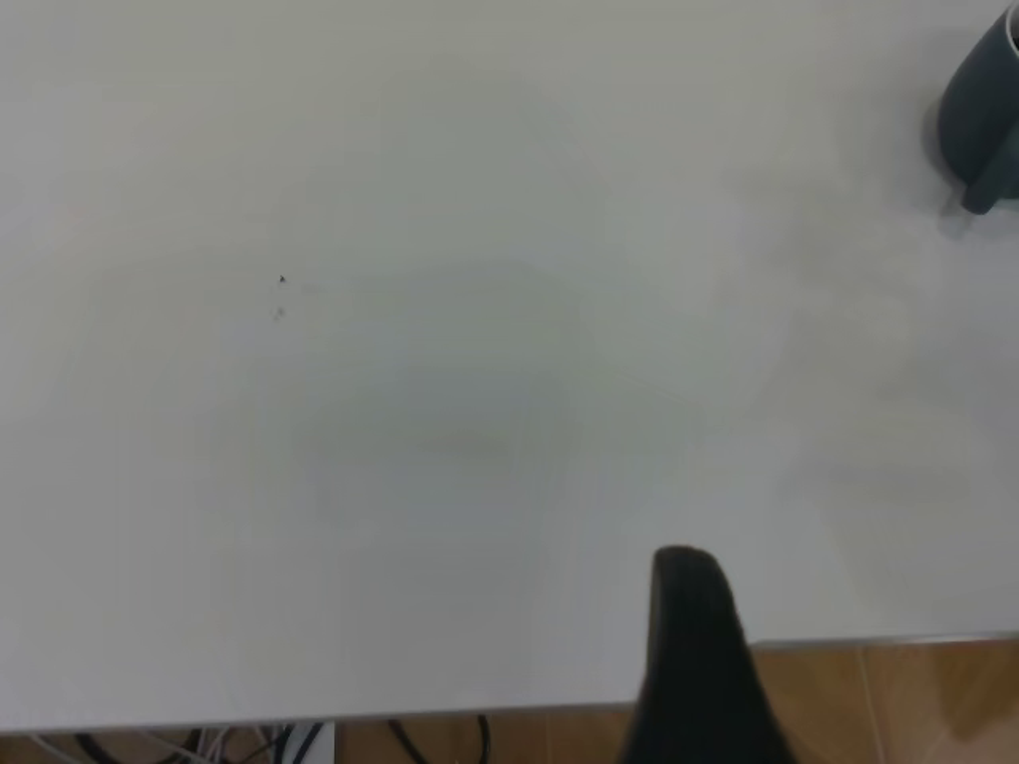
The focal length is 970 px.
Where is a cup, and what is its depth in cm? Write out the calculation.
Pixel: (981, 113)
Opposite edges: (976, 43), (976, 214)
Apparent size = 214 − 43 = 171 px
Physical size ≈ 9.2 cm
Distance = focal length × physical size ÷ apparent size = 970 × 9.2 ÷ 171 = 52.2 cm
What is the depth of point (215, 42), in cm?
59.1
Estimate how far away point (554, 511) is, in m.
0.485
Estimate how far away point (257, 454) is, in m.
0.490
